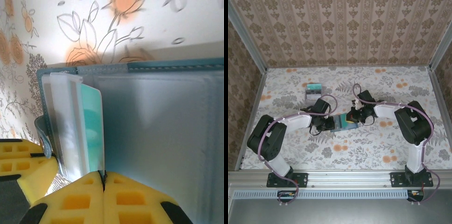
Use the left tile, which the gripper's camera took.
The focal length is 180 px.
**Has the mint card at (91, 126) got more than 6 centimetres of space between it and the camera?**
Yes.

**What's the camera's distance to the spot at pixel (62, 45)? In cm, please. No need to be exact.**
12

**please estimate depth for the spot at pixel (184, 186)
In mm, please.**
88

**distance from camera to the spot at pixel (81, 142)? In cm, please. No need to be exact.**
13

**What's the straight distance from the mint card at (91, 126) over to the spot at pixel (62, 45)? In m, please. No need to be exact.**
0.06

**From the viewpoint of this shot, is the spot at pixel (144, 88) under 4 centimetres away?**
No.

